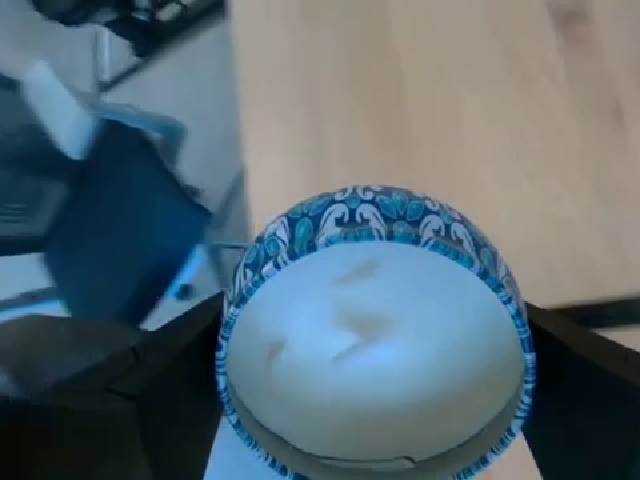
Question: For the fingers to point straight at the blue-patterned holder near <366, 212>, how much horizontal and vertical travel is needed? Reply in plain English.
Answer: Move 0.4 centimeters to the left and 3.4 centimeters up to align with the blue-patterned holder near <366, 212>.

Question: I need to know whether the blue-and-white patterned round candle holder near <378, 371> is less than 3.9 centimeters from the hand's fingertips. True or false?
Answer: true

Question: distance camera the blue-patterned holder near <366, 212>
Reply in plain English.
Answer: It's about 7.3 centimeters away.

